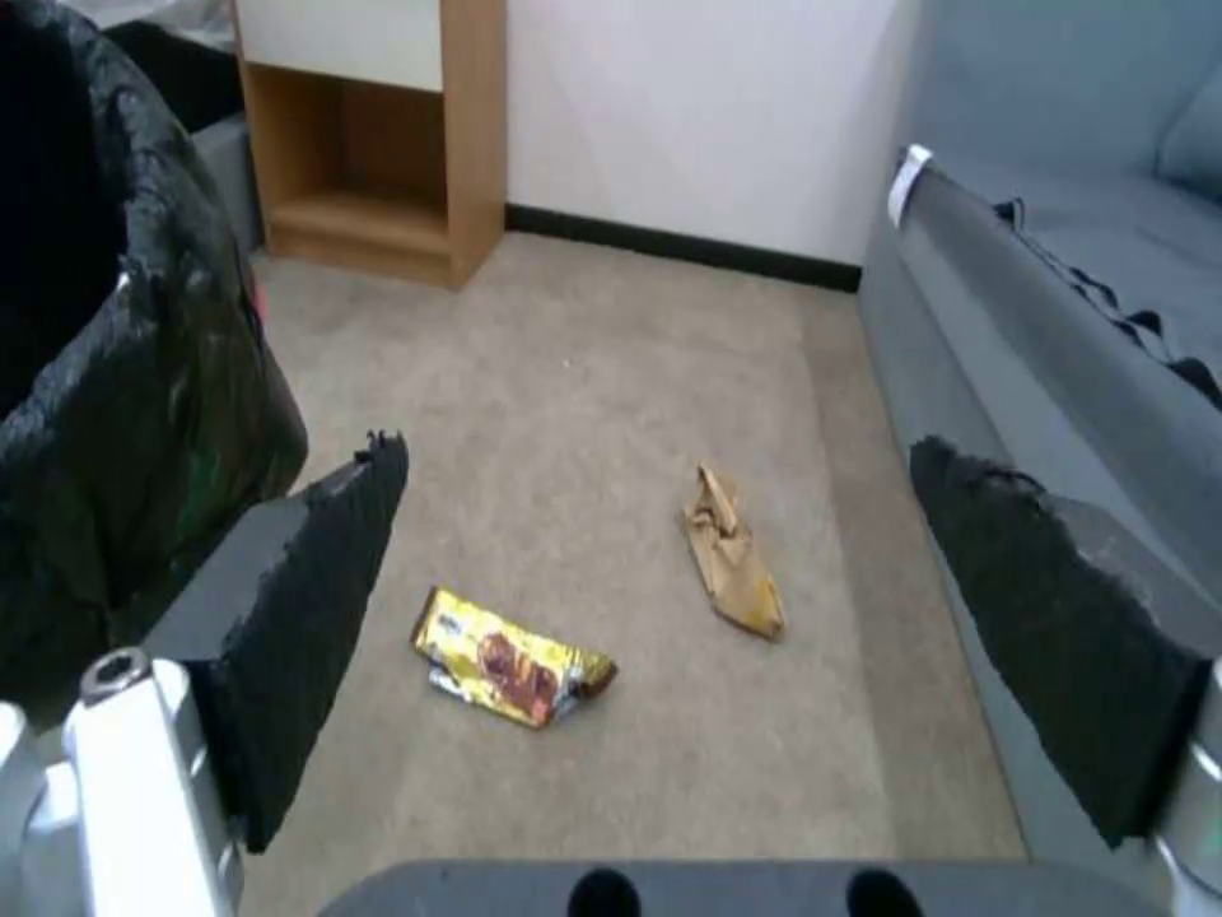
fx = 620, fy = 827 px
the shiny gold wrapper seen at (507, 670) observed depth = 59.9 cm
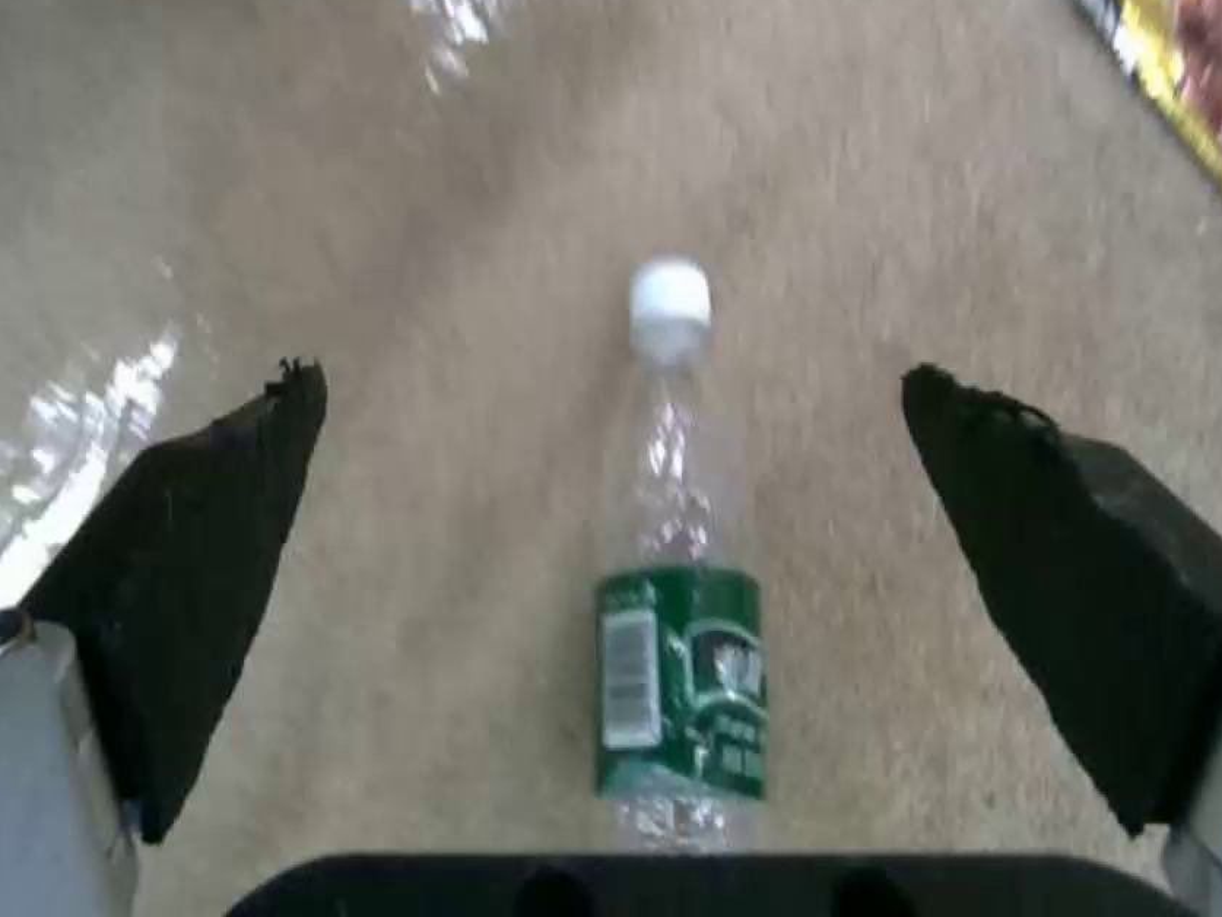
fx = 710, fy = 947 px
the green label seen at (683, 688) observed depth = 21.4 cm
